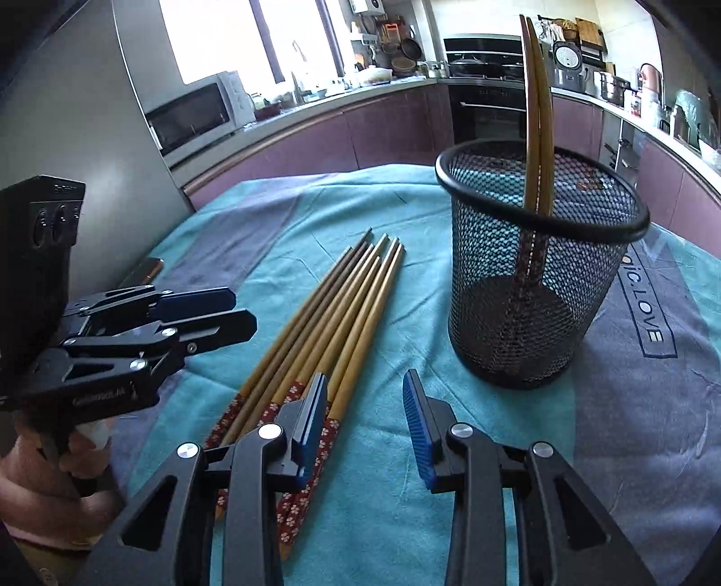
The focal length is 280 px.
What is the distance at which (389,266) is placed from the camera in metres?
0.198

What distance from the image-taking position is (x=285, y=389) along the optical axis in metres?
0.144

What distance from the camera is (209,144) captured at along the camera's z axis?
659 millimetres

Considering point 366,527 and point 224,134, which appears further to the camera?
point 224,134

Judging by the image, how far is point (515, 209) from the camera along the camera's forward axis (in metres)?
0.063

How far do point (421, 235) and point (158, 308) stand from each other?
0.202 m

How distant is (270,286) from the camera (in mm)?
217

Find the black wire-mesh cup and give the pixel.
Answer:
[536,271]

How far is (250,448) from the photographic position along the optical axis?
0.068 metres

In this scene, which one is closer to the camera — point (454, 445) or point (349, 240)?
point (454, 445)

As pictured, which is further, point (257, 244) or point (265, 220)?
point (265, 220)

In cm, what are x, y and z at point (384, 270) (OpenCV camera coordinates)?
(1.5, -3.0, 19.5)

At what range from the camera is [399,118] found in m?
1.250

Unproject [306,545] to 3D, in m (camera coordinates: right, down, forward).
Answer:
(-0.026, 0.106, 0.092)

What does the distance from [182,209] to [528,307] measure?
0.576 metres

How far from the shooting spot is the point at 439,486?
64mm

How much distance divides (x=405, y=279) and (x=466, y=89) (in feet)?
7.283

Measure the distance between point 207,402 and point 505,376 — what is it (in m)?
0.177
